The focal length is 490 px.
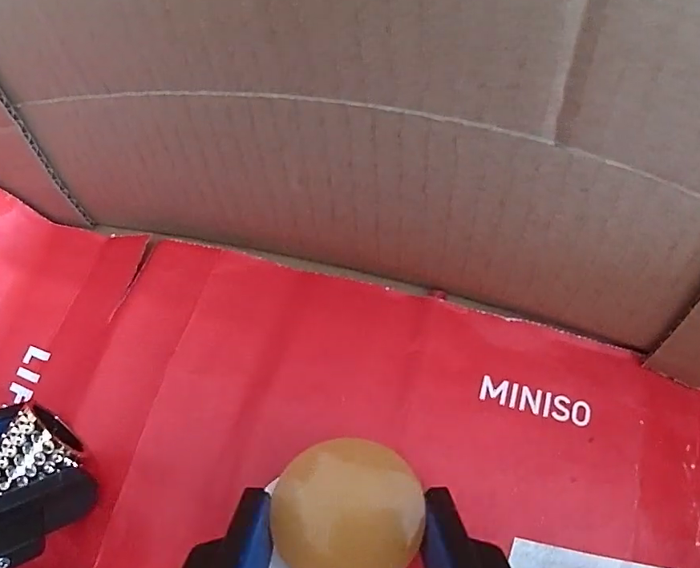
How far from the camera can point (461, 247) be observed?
0.129m

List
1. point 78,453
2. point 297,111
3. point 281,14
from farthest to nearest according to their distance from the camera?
1. point 78,453
2. point 297,111
3. point 281,14

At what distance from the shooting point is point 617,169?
0.294 feet

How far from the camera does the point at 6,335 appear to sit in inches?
6.32

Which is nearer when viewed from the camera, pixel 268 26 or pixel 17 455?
pixel 268 26

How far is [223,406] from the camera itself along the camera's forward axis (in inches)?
5.43

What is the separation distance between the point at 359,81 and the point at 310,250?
0.068 metres

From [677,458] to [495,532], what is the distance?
0.208ft

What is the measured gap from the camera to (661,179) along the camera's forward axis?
0.086 meters

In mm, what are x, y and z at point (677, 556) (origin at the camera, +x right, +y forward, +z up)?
(98, 104, -74)

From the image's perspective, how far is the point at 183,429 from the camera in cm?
13.5

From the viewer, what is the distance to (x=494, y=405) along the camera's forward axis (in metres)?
0.133

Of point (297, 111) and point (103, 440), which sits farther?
point (103, 440)

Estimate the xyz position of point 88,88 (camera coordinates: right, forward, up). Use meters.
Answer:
(-0.072, 0.117, 0.058)

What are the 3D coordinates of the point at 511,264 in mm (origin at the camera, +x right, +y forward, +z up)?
(43, 127, 6)

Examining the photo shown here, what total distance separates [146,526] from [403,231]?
0.111m

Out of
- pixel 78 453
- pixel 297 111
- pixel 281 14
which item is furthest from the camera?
pixel 78 453

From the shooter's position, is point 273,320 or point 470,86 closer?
point 470,86

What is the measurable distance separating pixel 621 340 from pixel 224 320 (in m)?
0.123

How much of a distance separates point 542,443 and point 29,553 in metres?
0.144

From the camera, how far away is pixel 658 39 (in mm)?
63

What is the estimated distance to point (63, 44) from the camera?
10.3 centimetres
